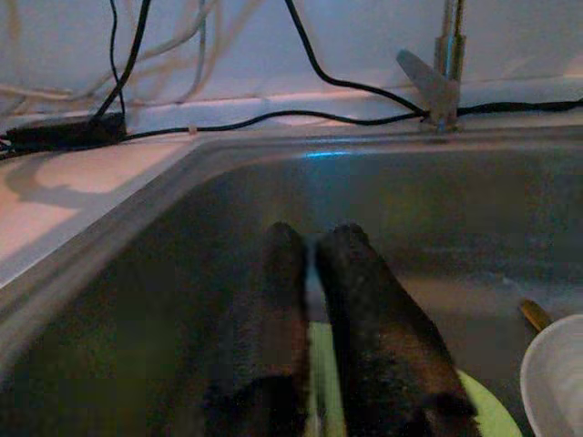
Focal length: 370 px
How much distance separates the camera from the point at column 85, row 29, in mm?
440 mm.
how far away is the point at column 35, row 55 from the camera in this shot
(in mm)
474 mm.
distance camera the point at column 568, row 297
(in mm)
342 mm.
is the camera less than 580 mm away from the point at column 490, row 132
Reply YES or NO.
YES.
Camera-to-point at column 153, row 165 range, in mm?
371 mm.
